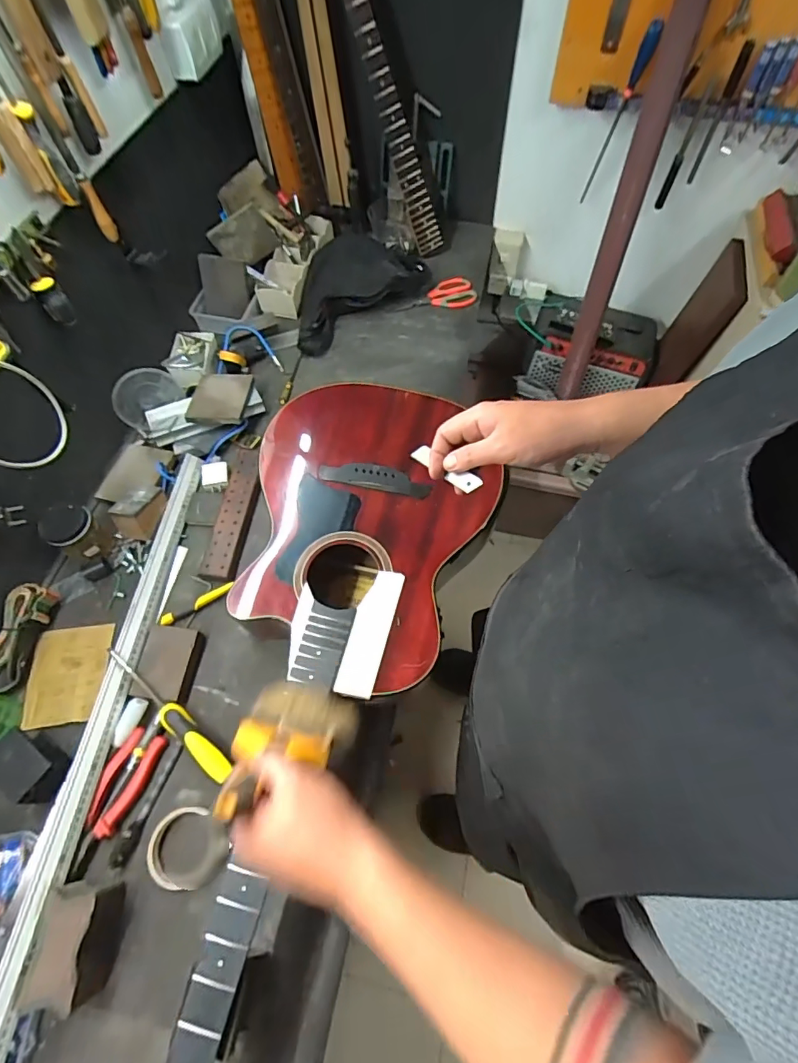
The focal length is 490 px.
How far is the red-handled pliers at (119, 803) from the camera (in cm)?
62.6
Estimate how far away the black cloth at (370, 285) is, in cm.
105.6
